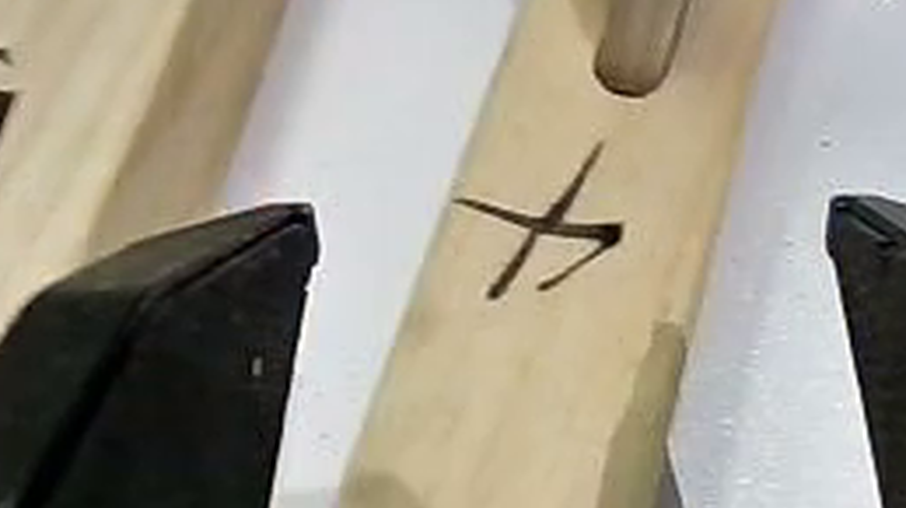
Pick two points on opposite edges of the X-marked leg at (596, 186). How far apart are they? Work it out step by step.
Actual span ~ 3.5 cm
Edge pixels: (466, 152), (720, 219)
Span in pixels = sqrt((720 - 466)**2 + (219 - 152)**2) = 263 px
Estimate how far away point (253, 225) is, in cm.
8.9
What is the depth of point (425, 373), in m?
0.130
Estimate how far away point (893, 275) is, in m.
0.083
